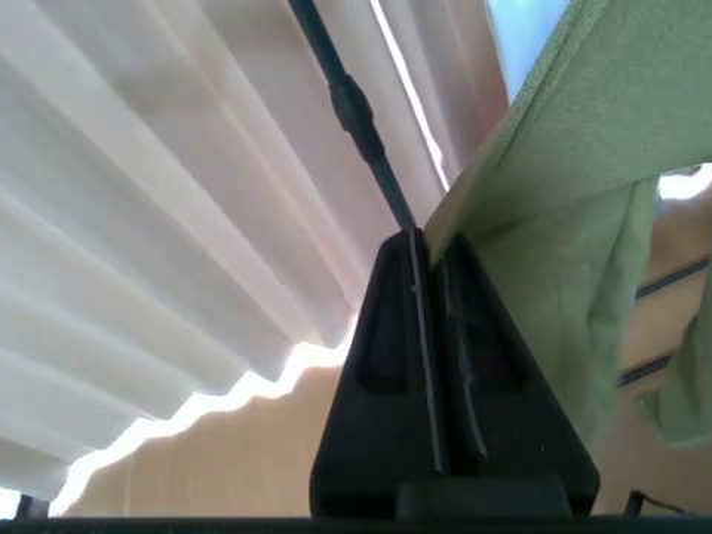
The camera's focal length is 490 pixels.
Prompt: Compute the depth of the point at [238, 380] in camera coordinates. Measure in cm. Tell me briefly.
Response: 117.2 centimeters, roughly.

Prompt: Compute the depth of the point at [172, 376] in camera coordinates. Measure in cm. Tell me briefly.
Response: 109.8 centimeters, roughly.

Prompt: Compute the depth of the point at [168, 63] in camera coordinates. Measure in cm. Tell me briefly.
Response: 61.8 centimeters, roughly.

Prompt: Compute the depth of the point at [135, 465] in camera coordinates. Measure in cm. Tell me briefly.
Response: 127.0 centimeters, roughly.

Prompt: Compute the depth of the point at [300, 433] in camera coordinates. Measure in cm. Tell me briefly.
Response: 111.6 centimeters, roughly.

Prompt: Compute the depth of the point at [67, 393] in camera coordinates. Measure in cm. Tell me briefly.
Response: 105.0 centimeters, roughly.

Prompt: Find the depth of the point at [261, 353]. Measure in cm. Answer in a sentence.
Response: I'd estimate 111.6 centimeters.

